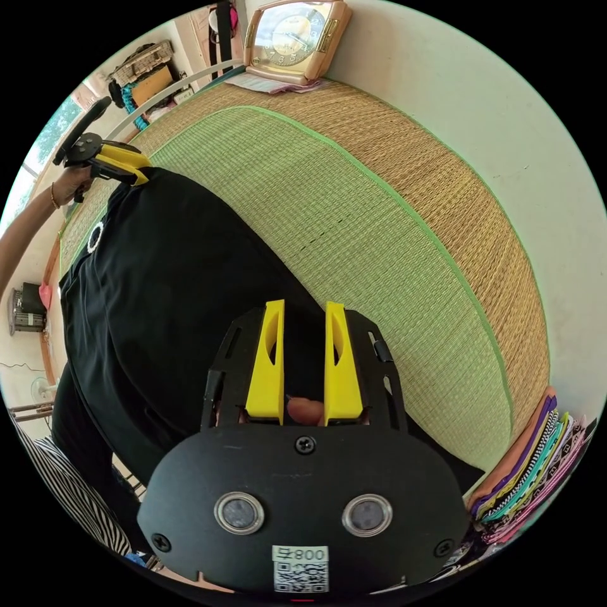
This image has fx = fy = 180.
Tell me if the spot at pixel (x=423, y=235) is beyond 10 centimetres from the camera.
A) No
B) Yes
B
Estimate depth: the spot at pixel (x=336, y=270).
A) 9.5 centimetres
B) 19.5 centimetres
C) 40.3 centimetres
B
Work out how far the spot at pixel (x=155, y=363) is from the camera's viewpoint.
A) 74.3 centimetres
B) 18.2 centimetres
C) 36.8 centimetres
B
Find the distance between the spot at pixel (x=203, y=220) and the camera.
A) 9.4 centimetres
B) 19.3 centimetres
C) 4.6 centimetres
B
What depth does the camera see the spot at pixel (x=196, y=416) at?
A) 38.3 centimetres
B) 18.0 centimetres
B
